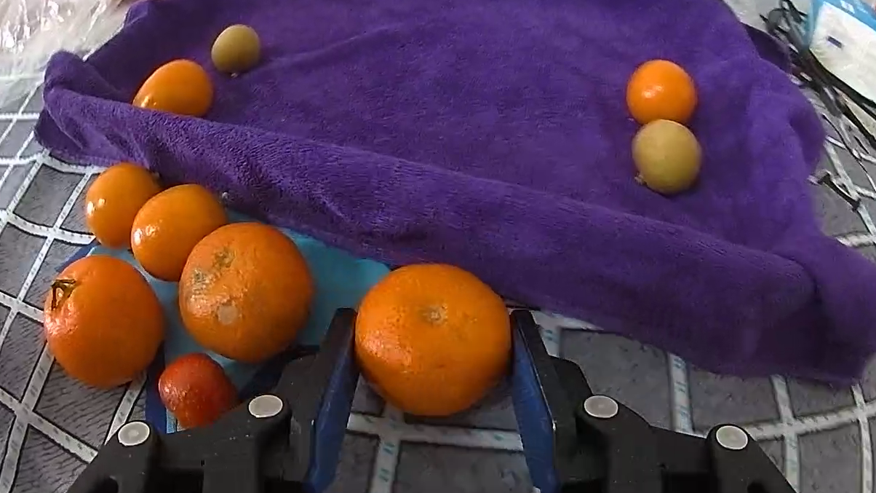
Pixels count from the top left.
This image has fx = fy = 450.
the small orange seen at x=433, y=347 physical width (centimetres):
3.7
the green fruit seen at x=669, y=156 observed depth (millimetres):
147
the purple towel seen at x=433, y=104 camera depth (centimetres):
18.8
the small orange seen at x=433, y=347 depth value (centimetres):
9.3
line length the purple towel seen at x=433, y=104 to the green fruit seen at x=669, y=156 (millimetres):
98
